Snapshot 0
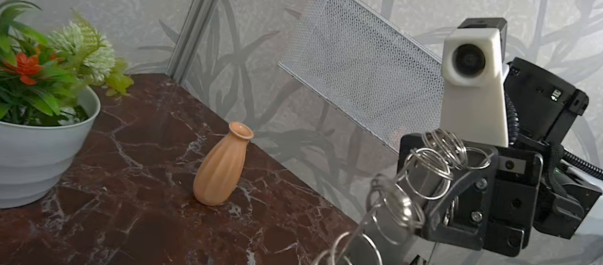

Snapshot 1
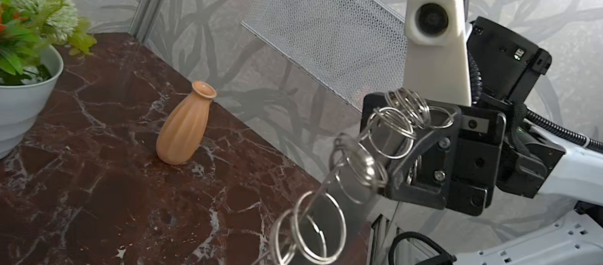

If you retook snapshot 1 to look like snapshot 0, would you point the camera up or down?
up
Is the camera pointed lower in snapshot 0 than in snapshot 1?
no
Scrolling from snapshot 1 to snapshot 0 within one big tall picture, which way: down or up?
up
